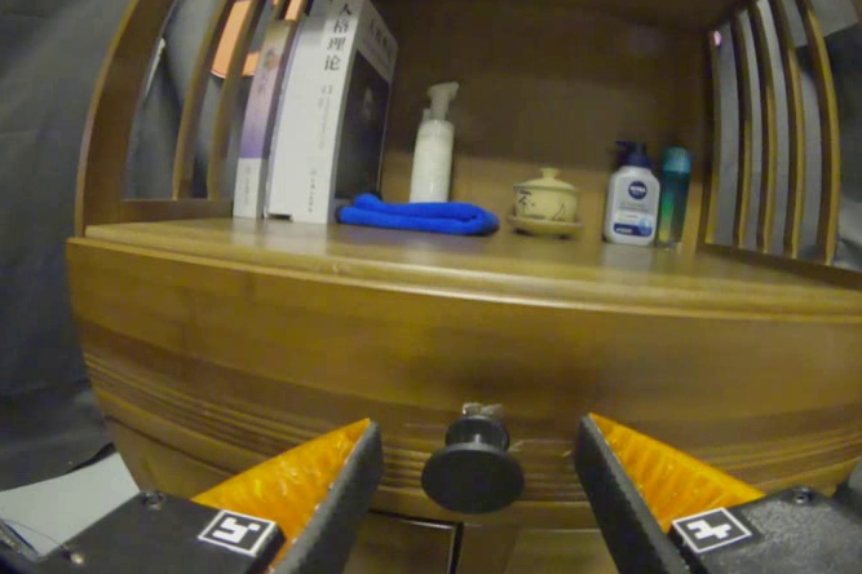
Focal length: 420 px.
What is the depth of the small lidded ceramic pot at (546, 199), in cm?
44.5
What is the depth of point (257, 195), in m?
0.35
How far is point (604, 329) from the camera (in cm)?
15.8
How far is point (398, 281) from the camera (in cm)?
16.5
